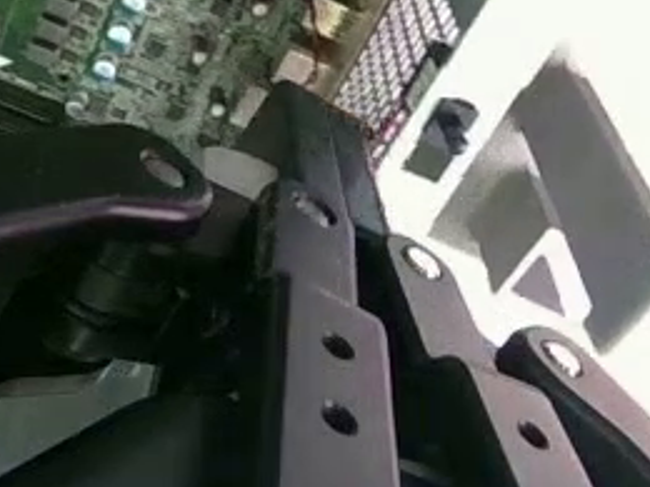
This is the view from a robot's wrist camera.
1. What's the distance from my viewpoint to the point at (x=453, y=23)?
24.7 centimetres
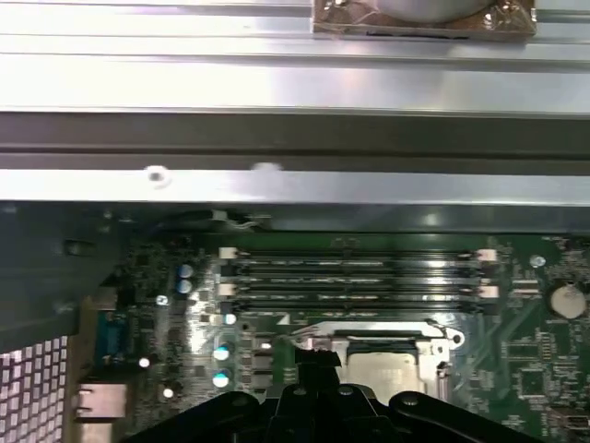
2. What's the distance from my viewpoint to the point at (x=484, y=229)?
22.0 centimetres
